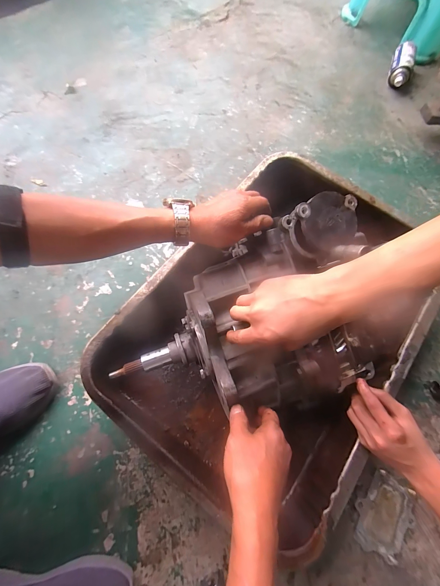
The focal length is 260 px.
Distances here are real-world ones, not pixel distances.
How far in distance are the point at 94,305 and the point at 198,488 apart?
38.7 cm

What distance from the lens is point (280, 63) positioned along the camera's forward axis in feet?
2.706

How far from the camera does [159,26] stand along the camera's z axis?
88.2cm

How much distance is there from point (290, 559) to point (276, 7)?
1485mm

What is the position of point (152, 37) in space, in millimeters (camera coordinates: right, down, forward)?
(-225, -844, 854)

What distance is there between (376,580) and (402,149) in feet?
3.144

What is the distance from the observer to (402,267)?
0.726ft

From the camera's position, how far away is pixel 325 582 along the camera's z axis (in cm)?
40.9

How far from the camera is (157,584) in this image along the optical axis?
40.1 cm

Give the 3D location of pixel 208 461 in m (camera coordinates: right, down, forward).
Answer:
(-0.020, 0.292, 0.447)

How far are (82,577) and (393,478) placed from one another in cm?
52.1

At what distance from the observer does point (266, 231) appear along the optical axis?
36.5 cm

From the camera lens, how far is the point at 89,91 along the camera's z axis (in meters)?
0.750

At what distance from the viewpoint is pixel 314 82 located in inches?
31.70

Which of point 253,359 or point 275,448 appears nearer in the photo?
point 275,448

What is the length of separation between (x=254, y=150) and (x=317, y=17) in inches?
26.26

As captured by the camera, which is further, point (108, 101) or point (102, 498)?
point (108, 101)

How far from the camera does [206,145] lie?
2.289ft

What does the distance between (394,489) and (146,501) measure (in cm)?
42.8

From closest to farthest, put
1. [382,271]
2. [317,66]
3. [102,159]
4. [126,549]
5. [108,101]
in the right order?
1. [382,271]
2. [126,549]
3. [102,159]
4. [108,101]
5. [317,66]

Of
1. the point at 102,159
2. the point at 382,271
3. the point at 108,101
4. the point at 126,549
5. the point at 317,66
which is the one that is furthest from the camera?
the point at 317,66

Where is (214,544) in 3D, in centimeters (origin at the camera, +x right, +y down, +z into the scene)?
(-0.9, 40.8, 41.9)
